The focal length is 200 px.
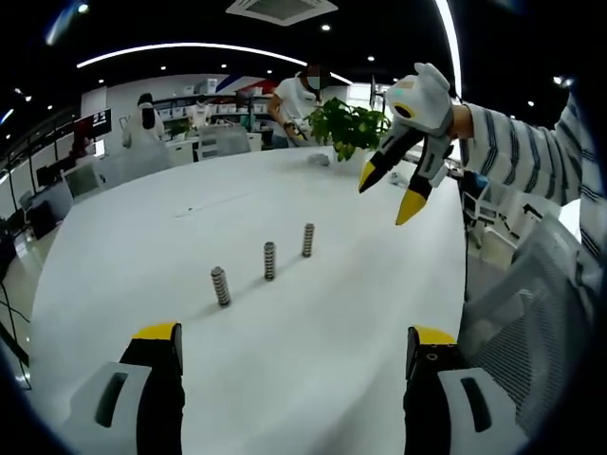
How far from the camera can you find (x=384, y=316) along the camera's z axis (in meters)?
0.230

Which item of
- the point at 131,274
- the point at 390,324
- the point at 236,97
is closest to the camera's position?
the point at 390,324

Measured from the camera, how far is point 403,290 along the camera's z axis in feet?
0.882

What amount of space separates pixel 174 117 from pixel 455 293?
6086 mm

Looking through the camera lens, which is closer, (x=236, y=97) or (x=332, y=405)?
(x=332, y=405)

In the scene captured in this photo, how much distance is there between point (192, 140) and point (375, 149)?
9.357ft

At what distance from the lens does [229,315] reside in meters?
0.219

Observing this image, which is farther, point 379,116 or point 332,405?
point 379,116

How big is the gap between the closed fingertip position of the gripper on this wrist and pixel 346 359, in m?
0.107

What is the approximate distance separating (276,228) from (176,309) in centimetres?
24.3

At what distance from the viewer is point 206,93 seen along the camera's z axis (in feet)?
13.981

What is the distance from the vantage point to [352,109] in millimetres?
691

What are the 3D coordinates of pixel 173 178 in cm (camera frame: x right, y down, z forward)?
(-51.4, -23.9, 68.6)

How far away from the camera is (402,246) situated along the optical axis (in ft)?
1.214

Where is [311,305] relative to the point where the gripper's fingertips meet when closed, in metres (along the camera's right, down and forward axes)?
(0.013, 0.028, 0.127)

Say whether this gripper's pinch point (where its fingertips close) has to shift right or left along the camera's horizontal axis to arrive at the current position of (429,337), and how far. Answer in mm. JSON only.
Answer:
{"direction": "right", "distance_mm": 67}

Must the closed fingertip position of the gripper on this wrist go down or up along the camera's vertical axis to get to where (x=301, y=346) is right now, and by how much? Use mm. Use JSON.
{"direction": "down", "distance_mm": 59}

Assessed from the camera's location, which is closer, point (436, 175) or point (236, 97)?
point (436, 175)

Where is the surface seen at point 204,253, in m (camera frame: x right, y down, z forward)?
(-0.158, 0.028, 0.313)

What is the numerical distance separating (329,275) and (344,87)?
22.394 feet

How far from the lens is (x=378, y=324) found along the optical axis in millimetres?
218

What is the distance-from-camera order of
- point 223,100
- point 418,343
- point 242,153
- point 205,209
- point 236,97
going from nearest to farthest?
point 418,343 → point 205,209 → point 242,153 → point 236,97 → point 223,100

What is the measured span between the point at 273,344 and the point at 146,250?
0.969 ft

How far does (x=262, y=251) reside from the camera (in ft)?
1.086

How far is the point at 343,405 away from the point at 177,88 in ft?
20.785

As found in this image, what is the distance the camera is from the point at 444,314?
224 millimetres

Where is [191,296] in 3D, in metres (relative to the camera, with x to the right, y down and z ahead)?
(-0.143, 0.080, 0.234)
